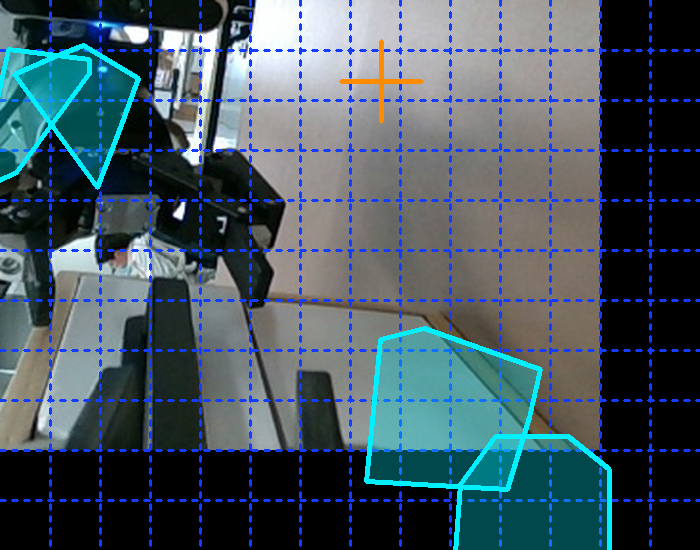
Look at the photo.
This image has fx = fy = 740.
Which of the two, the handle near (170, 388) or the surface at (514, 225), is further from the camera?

surface at (514, 225)

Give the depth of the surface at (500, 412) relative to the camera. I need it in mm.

298

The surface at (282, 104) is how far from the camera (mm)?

952

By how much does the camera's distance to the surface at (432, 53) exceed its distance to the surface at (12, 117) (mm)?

88

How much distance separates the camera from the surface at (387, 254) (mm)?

507

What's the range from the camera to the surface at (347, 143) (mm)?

637

